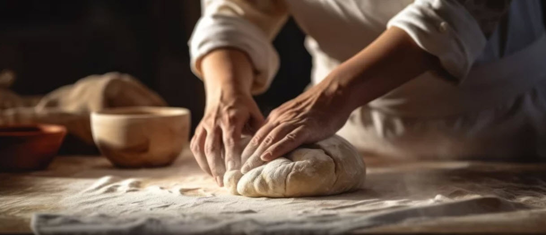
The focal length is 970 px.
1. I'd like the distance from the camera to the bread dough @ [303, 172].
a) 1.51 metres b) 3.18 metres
a) 1.51 metres
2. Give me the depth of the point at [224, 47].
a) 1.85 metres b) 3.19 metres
a) 1.85 metres
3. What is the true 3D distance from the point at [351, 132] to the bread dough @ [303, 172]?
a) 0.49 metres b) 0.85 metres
a) 0.49 metres
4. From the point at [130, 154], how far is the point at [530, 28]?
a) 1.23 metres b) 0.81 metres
b) 0.81 metres
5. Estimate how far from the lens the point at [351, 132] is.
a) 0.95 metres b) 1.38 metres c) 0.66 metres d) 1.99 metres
d) 1.99 metres
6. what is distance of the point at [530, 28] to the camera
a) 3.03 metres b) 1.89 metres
b) 1.89 metres
